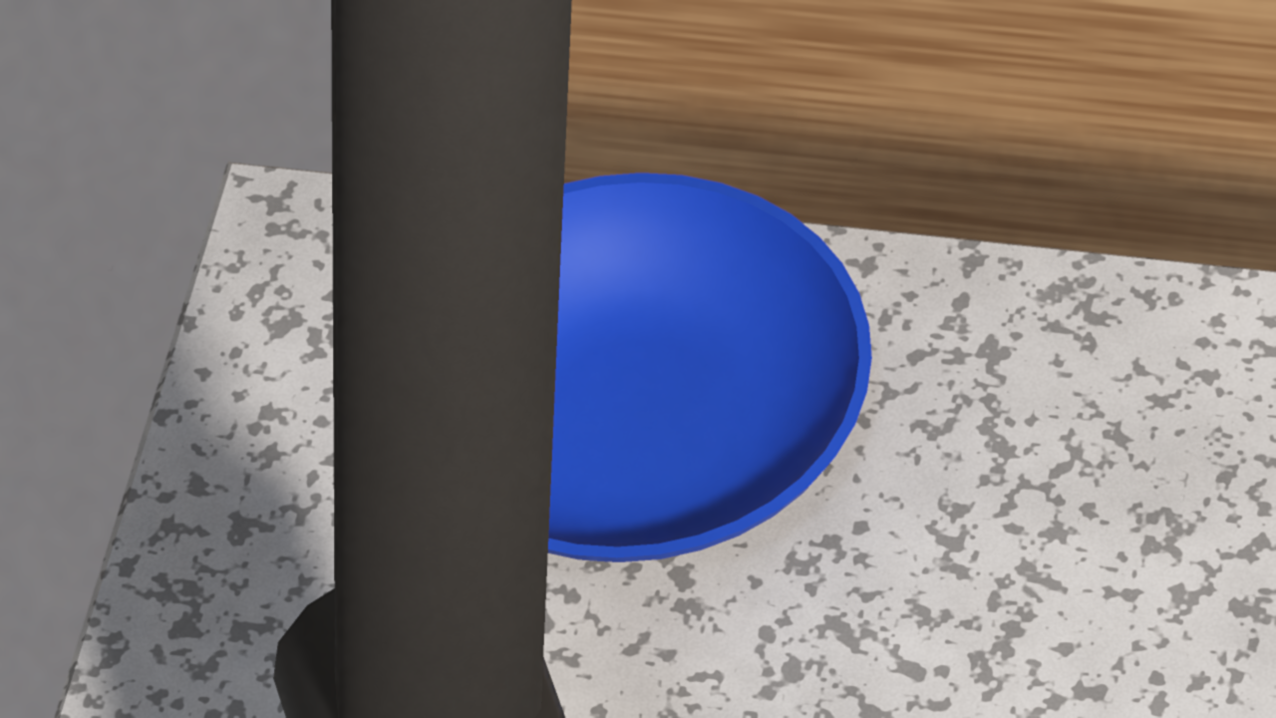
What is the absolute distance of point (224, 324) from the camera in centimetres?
132.9

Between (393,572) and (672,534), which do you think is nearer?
(393,572)

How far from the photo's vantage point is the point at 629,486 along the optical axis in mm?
1285

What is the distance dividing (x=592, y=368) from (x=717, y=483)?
0.152 ft

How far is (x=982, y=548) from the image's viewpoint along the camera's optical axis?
1.271m

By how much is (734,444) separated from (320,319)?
0.110 meters

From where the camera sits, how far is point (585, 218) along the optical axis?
1316 mm

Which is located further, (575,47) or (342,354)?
(575,47)

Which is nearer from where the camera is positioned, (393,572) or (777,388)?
(393,572)

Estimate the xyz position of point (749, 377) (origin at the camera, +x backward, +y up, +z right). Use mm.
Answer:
(-1302, -4, 26)

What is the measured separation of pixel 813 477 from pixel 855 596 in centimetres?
3.1

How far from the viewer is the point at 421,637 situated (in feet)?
3.344

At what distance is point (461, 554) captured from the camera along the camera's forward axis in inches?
39.36

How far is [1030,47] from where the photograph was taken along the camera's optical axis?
1637mm

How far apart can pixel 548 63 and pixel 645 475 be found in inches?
15.09

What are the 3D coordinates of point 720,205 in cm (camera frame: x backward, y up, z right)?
(-131.0, 3.7, 2.0)

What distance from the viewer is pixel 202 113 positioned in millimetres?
2354
